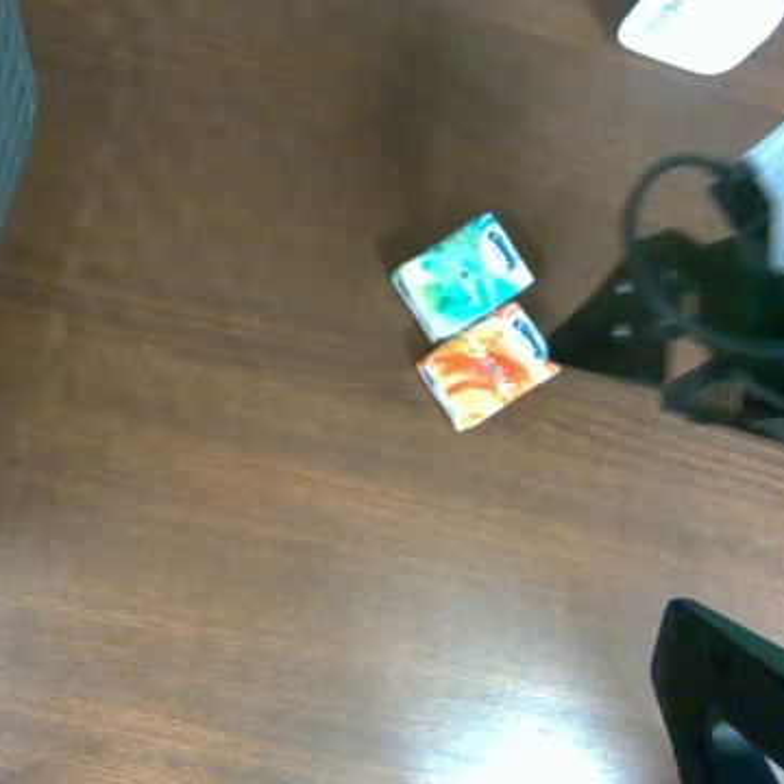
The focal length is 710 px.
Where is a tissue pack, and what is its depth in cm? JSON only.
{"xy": [469, 275], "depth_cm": 45.2}
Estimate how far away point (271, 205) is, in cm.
46.5
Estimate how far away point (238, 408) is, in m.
0.453
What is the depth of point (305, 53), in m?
0.475
